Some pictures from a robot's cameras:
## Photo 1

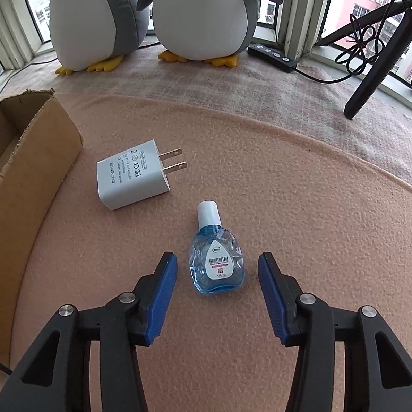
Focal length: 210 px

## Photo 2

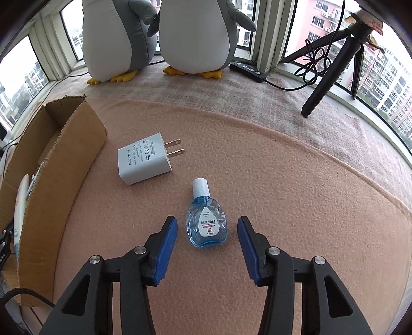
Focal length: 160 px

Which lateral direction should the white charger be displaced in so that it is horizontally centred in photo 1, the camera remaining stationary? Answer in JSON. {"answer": "right"}
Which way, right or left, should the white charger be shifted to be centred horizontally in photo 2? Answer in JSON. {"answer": "right"}
